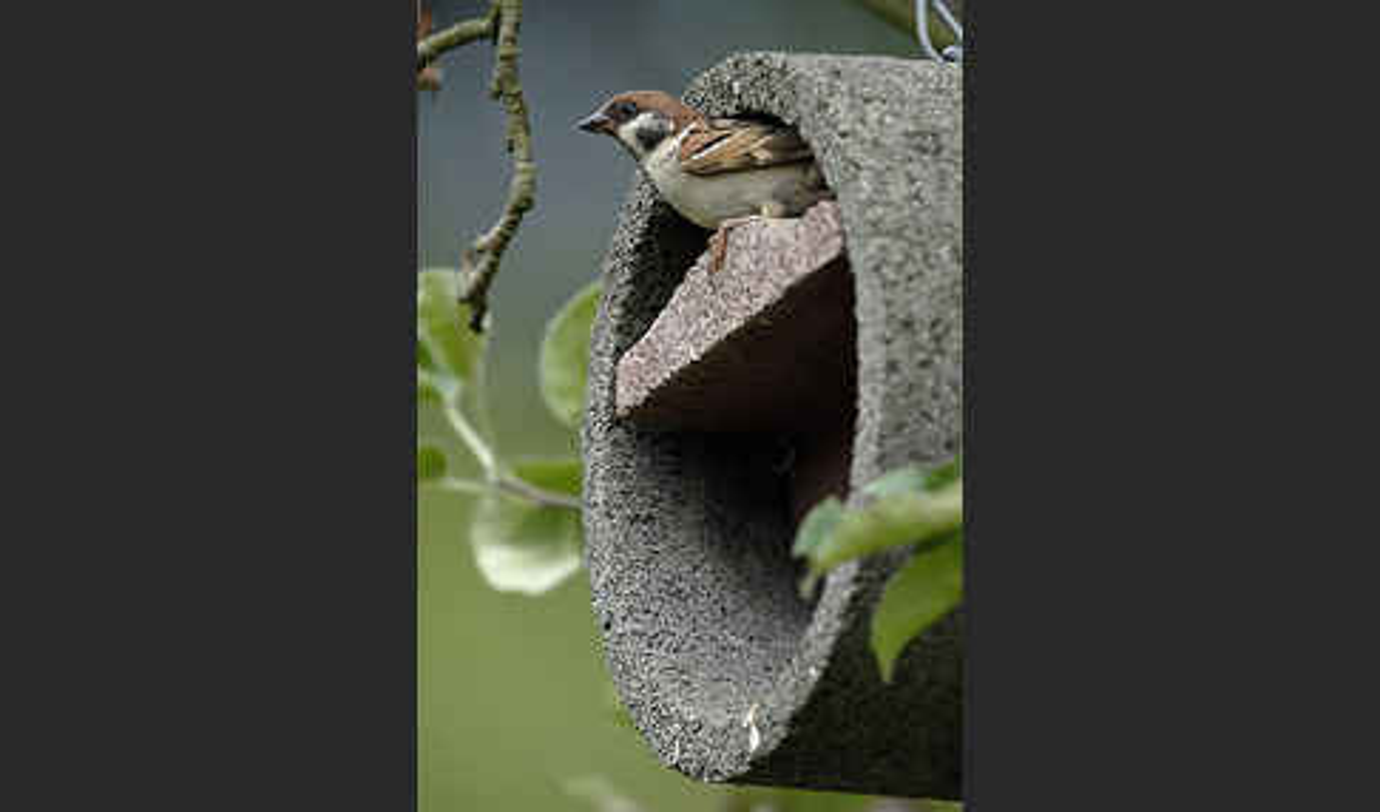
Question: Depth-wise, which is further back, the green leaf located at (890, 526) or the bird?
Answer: The bird.

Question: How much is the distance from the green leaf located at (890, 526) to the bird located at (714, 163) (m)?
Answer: 0.29 m.

